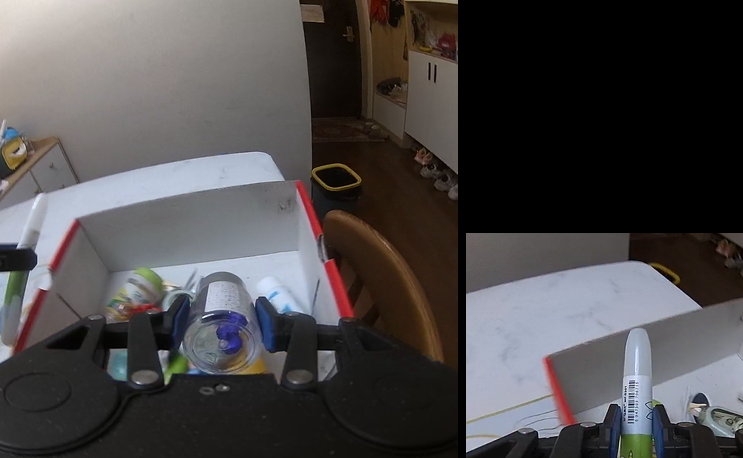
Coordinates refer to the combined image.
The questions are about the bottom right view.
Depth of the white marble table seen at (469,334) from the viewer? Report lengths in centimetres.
43 cm
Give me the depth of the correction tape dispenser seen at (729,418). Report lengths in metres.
0.26 m
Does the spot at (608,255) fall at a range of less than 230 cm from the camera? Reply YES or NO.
YES
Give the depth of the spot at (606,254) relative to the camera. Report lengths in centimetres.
131 cm
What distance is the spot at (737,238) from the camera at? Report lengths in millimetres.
2013 mm
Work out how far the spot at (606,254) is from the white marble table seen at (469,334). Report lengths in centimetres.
100 cm
